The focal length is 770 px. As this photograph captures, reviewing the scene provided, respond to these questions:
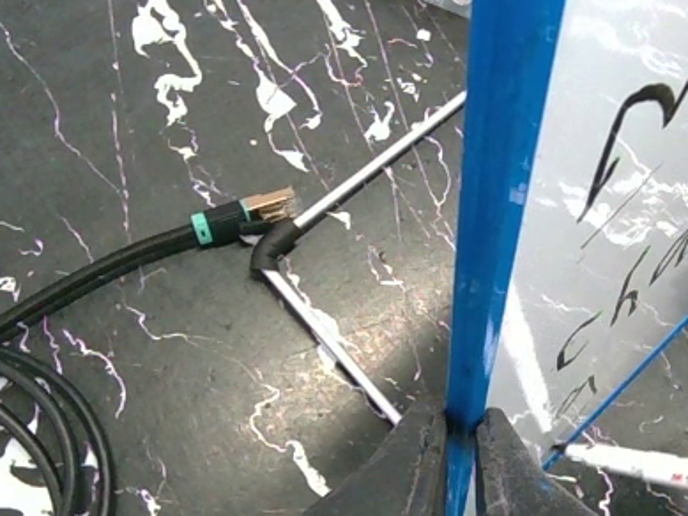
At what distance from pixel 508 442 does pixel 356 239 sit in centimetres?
23.4

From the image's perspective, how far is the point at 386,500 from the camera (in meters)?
0.09

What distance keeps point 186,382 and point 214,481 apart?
41 mm

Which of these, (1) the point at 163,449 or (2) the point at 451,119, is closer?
(1) the point at 163,449

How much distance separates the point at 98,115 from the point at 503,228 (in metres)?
0.29

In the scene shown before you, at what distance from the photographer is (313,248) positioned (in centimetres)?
33.8

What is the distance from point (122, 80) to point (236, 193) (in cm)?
6.9

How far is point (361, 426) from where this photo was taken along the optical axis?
1.040ft

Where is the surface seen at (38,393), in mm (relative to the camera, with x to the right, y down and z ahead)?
(-110, 50, 296)

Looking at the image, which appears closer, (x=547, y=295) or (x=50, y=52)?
(x=547, y=295)

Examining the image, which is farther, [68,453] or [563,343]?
[68,453]

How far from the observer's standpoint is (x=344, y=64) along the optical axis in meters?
0.37

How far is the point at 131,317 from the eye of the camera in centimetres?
32.4

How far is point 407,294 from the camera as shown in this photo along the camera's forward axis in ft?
1.10

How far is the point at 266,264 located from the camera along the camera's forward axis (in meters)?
0.33

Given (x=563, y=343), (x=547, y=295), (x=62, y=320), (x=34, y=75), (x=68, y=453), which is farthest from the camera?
(x=34, y=75)

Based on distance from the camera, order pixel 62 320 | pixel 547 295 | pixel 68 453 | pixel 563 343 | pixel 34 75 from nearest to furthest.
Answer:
1. pixel 547 295
2. pixel 563 343
3. pixel 68 453
4. pixel 62 320
5. pixel 34 75

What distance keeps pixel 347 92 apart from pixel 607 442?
198 mm

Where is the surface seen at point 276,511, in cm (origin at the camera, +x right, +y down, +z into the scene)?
(-2.6, 10.1, 30.4)

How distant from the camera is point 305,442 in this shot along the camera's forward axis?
0.31 m

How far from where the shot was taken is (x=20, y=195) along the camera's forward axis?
13.19 inches

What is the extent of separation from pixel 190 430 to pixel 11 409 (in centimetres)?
6.5

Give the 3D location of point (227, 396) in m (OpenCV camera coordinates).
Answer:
(-0.046, 0.056, 0.317)
